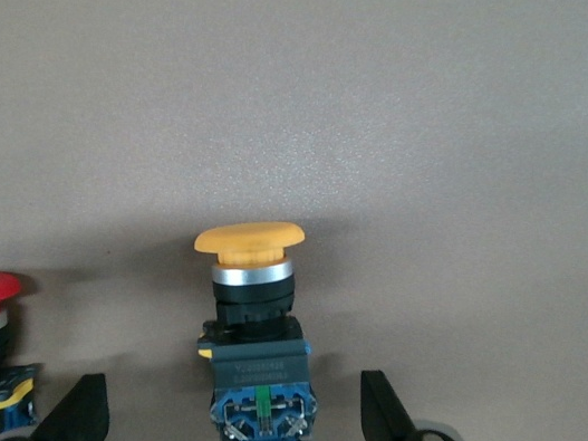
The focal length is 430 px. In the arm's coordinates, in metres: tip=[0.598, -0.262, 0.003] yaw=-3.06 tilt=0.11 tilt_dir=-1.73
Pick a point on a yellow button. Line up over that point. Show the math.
Yellow button: at (246, 243)
Spot straight below the gripper: (234, 380)
Gap right in the image ≈ 0.005 m
Gap up in the image ≈ 0.053 m
Image right, in the arm's axes = (cos(yaw), sin(yaw)) = (cos(-3.06), sin(-3.06)) = (-0.997, -0.082)
Image up, in the arm's axes = (-sin(yaw), cos(yaw)) = (0.082, -0.997)
Move = gap right × image right + gap up × image up = 0.005 × (-0.997, -0.082) + 0.053 × (0.082, -0.997) = (-0.001, -0.053) m
New position = tip + move = (0.598, -0.262) + (-0.001, -0.053) = (0.597, -0.315) m
Length of the move = √((-0.001)² + (-0.053)²) = 0.053 m
Lined up already (within 0.02 m)? 0.053 ≥ 0.02, so no
